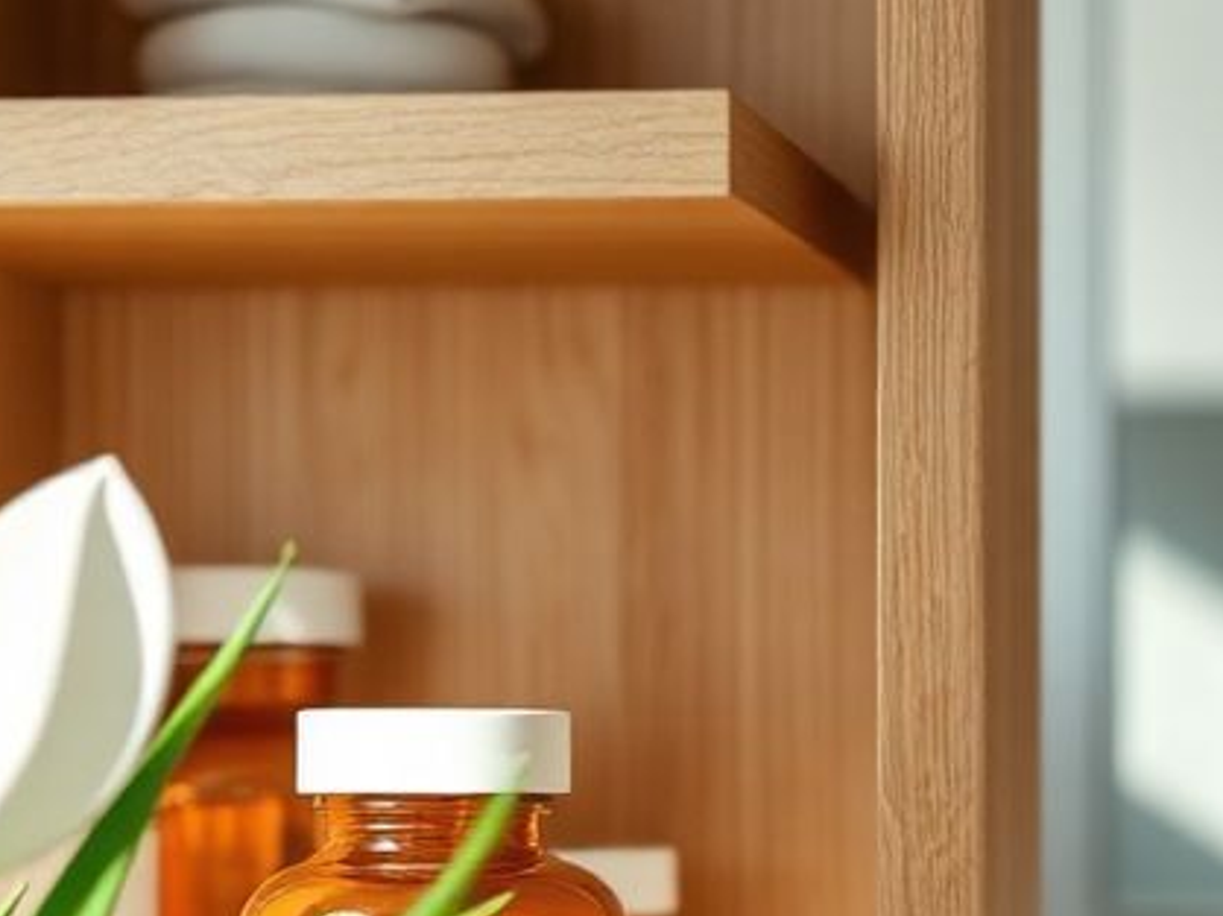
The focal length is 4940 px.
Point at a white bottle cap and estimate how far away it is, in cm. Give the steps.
Location: (431, 753)
Edges: (299, 753), (563, 753)
Size in pixels = 563 - 299 = 264 px
True size ~ 3.5 cm
Distance = focal length * true size / size in pixels = 4940 * 3.5 / 264 = 65.5 cm
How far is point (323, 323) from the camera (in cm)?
74.7
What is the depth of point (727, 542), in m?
0.744
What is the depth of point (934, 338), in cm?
70.1
